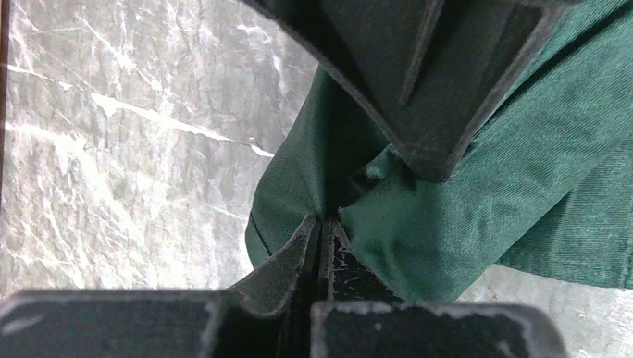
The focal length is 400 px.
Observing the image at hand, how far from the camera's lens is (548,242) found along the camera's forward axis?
13.7cm

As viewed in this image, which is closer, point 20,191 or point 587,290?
point 587,290

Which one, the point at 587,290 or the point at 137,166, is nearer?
the point at 587,290

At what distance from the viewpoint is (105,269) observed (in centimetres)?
25.3

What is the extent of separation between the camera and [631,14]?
0.384 ft

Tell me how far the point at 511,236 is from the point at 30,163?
0.963 ft

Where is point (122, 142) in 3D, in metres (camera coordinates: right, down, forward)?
(-0.110, -0.021, 0.232)

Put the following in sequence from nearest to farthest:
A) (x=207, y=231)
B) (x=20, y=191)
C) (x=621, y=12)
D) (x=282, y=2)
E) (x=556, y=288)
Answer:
(x=282, y=2), (x=621, y=12), (x=556, y=288), (x=207, y=231), (x=20, y=191)

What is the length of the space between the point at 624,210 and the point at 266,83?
14.9 centimetres

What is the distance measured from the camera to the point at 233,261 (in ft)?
0.680

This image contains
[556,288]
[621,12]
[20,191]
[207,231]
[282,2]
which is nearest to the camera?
[282,2]

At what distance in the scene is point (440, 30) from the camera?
97 mm

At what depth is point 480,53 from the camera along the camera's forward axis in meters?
0.099

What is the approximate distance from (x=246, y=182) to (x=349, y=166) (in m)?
0.061

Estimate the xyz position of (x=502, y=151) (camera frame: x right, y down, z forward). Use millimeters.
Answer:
(66, -10, 137)

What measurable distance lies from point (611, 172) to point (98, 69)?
0.254 metres

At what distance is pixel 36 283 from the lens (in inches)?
11.32

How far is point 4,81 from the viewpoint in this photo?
27.3 centimetres

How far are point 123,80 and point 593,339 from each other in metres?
0.251

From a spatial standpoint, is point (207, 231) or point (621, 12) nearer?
point (621, 12)

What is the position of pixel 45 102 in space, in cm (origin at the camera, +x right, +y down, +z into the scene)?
(-16.9, -4.8, 25.7)

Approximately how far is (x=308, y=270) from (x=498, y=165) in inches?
3.33

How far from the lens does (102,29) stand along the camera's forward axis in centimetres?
22.8
